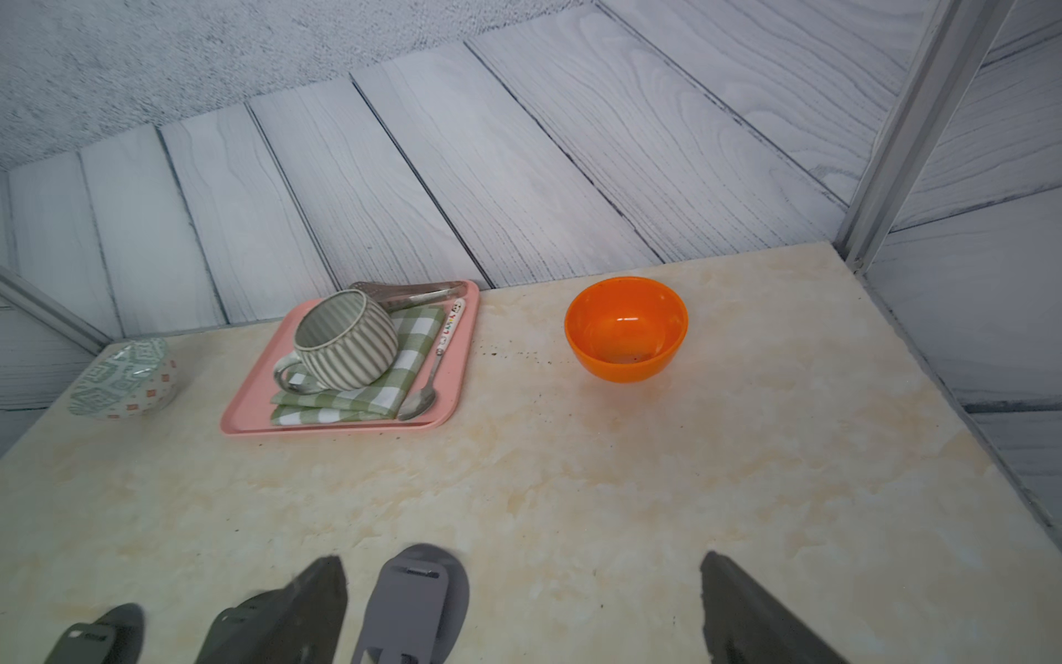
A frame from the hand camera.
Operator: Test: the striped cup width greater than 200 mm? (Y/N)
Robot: N
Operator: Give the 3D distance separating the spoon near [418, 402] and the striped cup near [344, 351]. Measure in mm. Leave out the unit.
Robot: 87
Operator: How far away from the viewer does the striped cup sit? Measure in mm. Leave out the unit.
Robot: 375
